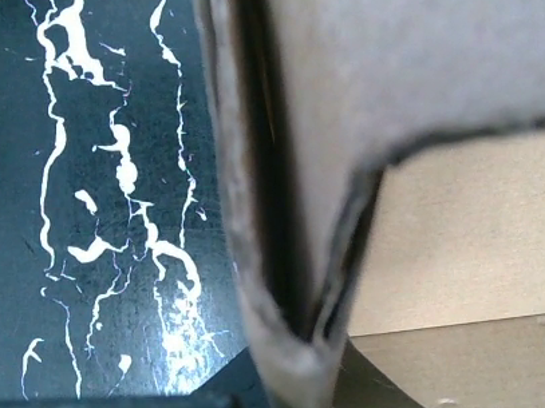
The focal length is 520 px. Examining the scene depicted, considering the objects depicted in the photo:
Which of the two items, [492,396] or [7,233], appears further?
[7,233]

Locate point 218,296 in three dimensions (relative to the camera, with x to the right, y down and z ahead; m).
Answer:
(-0.021, 0.038, 0.212)

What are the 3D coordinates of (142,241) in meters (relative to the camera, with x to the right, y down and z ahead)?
(-0.052, 0.016, 0.217)

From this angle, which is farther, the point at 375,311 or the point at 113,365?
the point at 113,365

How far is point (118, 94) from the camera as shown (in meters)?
0.223

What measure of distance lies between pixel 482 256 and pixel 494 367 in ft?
0.147

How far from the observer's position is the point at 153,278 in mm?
215

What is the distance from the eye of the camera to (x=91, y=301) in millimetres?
217

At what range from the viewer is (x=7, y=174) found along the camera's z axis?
8.83 inches

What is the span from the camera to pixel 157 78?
22.2 centimetres

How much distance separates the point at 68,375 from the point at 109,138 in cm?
9.8

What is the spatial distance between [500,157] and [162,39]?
14.1cm

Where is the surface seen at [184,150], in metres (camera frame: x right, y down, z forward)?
(-0.035, -0.021, 0.218)

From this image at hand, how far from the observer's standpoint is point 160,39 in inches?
8.78

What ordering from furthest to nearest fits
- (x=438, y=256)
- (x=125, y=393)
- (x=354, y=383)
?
1. (x=125, y=393)
2. (x=438, y=256)
3. (x=354, y=383)

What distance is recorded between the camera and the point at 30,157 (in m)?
0.224

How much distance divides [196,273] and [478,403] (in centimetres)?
12.2

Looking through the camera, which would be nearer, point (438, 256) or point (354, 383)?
point (354, 383)

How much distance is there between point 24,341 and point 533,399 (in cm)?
20.3

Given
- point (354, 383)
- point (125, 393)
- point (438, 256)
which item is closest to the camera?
point (354, 383)

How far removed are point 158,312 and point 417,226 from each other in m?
0.109

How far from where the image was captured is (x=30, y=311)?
0.718 feet

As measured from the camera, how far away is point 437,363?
192 millimetres
